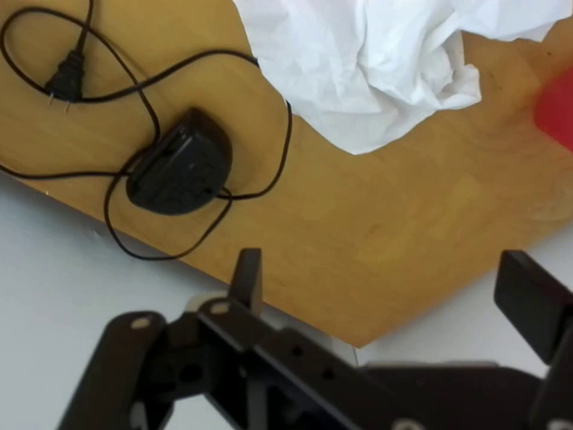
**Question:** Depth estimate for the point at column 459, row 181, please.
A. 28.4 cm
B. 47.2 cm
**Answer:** B

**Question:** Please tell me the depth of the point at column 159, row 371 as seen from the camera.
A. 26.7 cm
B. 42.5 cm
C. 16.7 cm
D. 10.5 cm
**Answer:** D

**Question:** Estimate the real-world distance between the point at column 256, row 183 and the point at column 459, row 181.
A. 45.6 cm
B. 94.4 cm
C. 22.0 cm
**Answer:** C

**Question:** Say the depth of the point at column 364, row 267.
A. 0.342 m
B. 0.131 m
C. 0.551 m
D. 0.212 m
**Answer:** C

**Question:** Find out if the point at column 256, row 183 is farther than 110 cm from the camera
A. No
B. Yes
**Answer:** A

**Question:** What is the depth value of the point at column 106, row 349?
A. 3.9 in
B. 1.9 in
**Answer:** A

